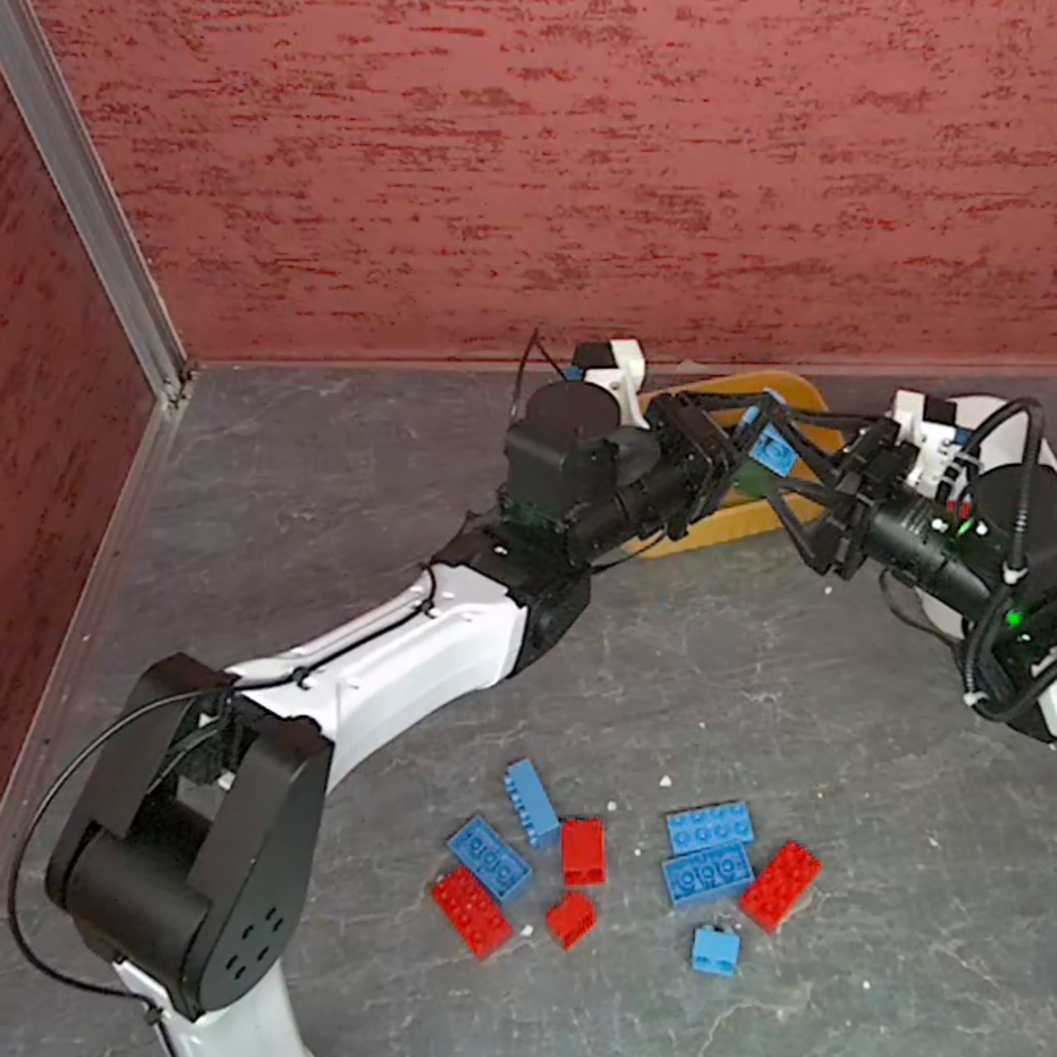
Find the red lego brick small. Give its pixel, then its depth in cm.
(575, 916), 86.1 cm
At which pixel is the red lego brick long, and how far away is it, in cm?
(480, 918), 85.5 cm
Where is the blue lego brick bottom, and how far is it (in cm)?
(481, 848), 89.4 cm
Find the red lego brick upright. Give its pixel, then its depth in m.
(586, 839), 0.907 m
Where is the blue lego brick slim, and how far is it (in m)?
(532, 796), 0.909 m
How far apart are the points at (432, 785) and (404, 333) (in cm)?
51.2
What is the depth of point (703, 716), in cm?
98.4
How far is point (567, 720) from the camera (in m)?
0.980
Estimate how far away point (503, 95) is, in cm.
101.3
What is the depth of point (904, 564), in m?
0.779
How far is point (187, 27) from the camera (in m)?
0.971
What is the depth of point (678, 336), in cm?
124.4
